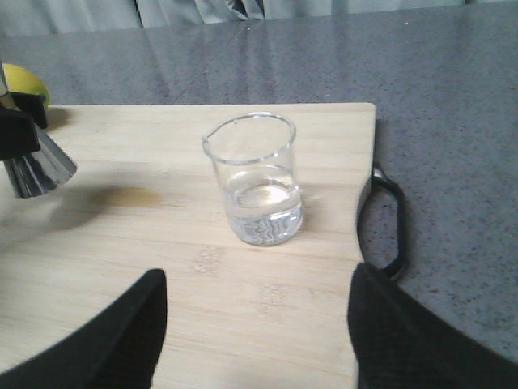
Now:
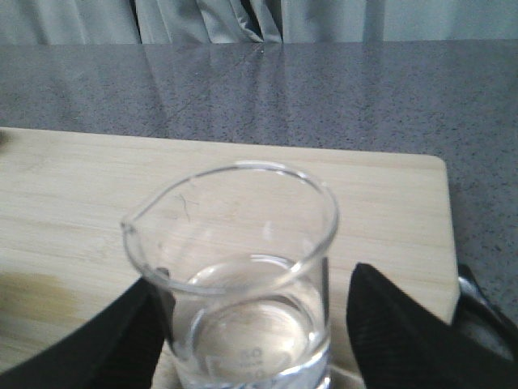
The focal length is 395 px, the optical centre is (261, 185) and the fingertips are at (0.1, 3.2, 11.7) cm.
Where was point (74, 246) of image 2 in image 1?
[148, 172]
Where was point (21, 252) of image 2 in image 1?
[116, 178]
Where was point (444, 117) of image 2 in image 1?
[386, 75]
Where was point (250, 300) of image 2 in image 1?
[260, 183]
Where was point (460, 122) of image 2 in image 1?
[397, 78]
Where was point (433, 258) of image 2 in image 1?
[358, 159]
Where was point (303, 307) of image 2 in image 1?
[284, 184]
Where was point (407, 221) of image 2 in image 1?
[346, 141]
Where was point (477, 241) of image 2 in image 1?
[392, 152]
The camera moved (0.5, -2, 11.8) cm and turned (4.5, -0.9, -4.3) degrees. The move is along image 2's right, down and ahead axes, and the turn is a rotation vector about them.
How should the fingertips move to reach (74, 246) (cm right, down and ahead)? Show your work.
In image 1: (148, 172)
Lens distortion: small
Without the rotation = (148, 172) rotated by (-4.5, 0.9, 4.3) degrees = (155, 195)
Parallax in x = 155 − 74 = 81 px
Pixels from centre = 155 − 261 = -106 px
Depth = (focal length × move right − pixels from centre × move ahead) / parallax = (395 × 0.5 − (-106) × 11.8) / 81 = (197.5 − (-1250.8)) / 81 = 1448.3 / 81 = 17.9 cm
Right of the camera = (x − centre x) × depth / focal length = (74 − 261) × 17.9 / 395 = -8.5 cm
Down from the camera = (y − centre y) × depth / focal length = (246 − 185) × 17.9 / 395 = 2.8 cm
Offset = (right, down, depth) − fingertips = (-8.5, 2.8, 17.9) − (0.1, 3.2, 11.7) = (-8.6, -0.4, 6.2) cm
Between the fingers? no
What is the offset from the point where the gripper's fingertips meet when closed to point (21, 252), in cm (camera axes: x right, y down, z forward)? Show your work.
In image 1: (116, 178)
Lens distortion: small
Without the rotation = (116, 178) rotated by (-4.5, 0.9, 4.3) degrees = (123, 198)
Parallax in x = 123 − 21 = 102 px
Pixels from centre = 123 − 261 = -138 px
Depth = (focal length × move right − pixels from centre × move ahead) / parallax = (395 × 0.5 − (-138) × 11.8) / 102 = (197.5 − (-1628.4)) / 102 = 1825.9 / 102 = 17.9 cm
Right of the camera = (x − centre x) × depth / focal length = (21 − 261) × 17.9 / 395 = -10.9 cm
Down from the camera = (y − centre y) × depth / focal length = (252 − 185) × 17.9 / 395 = 3.0 cm
Offset = (right, down, depth) − fingertips = (-10.9, 3.0, 17.9) − (0.1, 3.2, 11.7) = (-11.0, -0.2, 6.2) cm
Between the fingers? no
